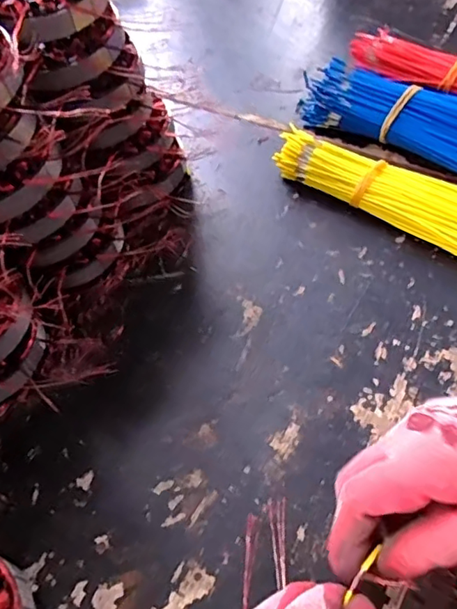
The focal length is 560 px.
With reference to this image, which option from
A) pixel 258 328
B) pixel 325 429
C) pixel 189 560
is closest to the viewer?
pixel 189 560

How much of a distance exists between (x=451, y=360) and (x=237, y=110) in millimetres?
330

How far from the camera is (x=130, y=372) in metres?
0.40

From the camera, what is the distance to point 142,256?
1.502 feet

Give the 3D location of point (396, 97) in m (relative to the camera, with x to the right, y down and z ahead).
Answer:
(0.149, -0.183, 0.483)

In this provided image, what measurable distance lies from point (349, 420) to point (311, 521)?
68 mm

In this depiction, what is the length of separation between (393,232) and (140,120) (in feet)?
0.72

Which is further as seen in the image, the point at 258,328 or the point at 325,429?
the point at 258,328

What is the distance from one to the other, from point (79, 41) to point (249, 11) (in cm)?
37.6

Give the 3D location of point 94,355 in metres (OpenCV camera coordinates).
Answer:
(-0.097, 0.037, 0.413)

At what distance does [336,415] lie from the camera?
359 mm

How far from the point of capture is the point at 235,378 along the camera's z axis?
0.39 meters

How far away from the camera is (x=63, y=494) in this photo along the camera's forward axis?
358 mm

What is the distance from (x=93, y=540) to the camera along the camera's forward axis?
337 mm

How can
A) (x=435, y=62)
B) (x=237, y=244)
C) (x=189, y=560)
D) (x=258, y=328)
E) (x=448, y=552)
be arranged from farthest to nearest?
(x=435, y=62)
(x=237, y=244)
(x=258, y=328)
(x=189, y=560)
(x=448, y=552)

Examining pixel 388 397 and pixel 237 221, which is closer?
pixel 388 397

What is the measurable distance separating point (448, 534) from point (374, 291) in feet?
0.65

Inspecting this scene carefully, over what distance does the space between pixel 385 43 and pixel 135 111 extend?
29.0 centimetres

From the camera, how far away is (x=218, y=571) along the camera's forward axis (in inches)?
12.44

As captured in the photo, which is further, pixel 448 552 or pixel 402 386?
pixel 402 386

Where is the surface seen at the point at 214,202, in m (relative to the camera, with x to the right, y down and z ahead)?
(-0.012, -0.090, 0.488)

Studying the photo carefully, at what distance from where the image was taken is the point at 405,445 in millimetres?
256

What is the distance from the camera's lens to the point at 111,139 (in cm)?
44.5
